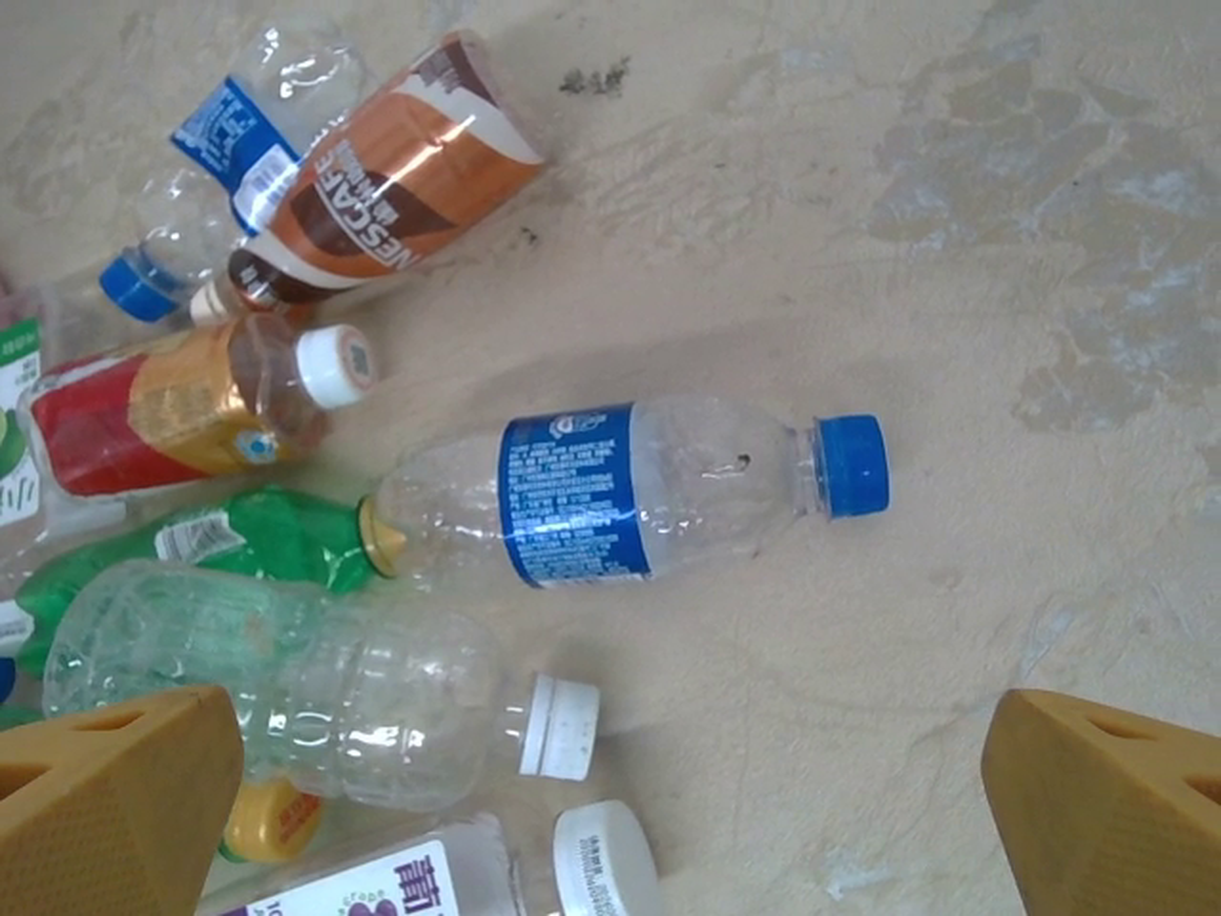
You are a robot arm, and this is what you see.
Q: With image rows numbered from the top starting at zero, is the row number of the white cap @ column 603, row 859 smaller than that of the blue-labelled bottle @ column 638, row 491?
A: no
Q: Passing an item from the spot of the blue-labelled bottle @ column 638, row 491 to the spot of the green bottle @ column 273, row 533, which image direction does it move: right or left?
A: left
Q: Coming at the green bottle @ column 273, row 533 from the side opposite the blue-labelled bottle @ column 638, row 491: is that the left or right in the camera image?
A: left
